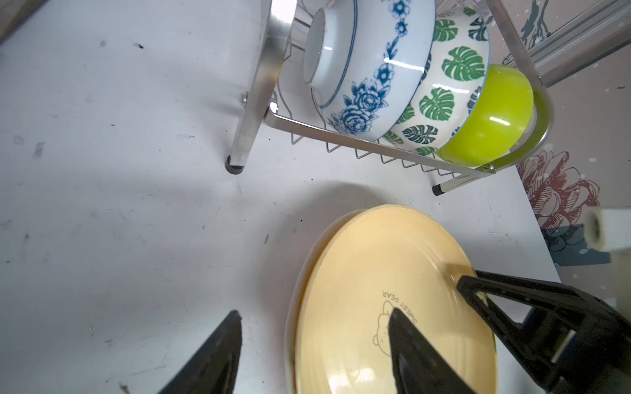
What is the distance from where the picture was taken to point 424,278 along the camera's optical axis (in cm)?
22.7

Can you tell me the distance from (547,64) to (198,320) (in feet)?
3.053

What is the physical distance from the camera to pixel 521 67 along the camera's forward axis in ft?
0.870

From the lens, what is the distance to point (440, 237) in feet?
0.745

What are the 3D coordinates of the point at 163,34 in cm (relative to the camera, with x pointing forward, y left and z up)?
(20.9, 14.3, 13.9)

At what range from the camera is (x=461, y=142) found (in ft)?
0.794

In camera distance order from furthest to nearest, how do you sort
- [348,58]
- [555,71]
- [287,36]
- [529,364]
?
[555,71]
[529,364]
[348,58]
[287,36]

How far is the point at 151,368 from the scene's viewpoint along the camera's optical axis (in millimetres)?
137

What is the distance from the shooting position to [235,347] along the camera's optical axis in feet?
0.286

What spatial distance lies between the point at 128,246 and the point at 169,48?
0.170 metres

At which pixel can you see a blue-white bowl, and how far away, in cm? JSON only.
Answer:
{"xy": [369, 68], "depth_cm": 13.9}

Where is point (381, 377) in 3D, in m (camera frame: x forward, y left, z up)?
(0.183, -0.056, -0.144)

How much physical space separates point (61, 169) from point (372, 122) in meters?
0.211

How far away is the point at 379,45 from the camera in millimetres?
133

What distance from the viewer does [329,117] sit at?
17.8 cm

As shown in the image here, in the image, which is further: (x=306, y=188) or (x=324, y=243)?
(x=306, y=188)

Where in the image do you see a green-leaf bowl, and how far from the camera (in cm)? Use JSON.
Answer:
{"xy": [454, 85], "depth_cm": 16.3}

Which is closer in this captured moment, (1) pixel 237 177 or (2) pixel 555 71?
(1) pixel 237 177

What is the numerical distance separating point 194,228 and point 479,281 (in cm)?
24.8

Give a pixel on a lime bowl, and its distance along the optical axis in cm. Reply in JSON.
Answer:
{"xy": [491, 112], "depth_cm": 22.0}
